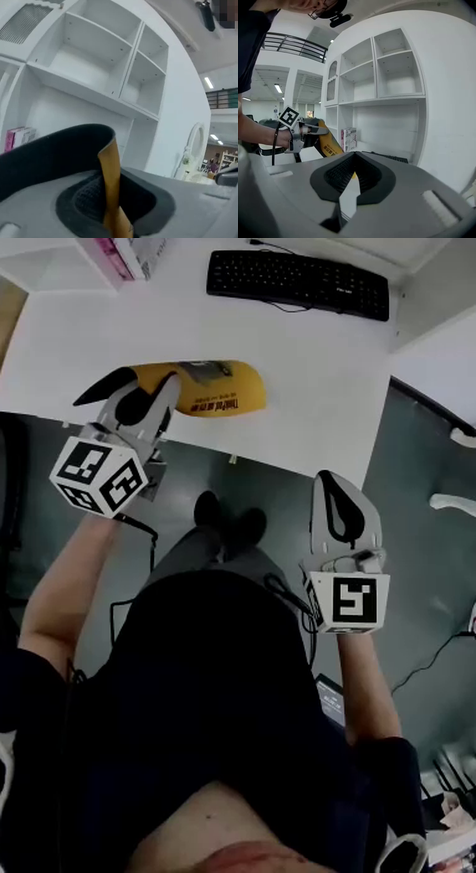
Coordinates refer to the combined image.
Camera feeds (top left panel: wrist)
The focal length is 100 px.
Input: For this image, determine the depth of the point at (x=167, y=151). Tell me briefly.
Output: 945 mm from the camera.
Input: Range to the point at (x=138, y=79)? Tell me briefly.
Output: Close to 735 mm.
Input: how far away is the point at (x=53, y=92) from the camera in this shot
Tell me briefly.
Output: That's 511 mm.
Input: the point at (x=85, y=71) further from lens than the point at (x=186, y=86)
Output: no
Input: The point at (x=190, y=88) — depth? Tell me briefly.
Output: About 1189 mm from the camera.
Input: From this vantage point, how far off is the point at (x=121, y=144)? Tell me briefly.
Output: 727 mm.
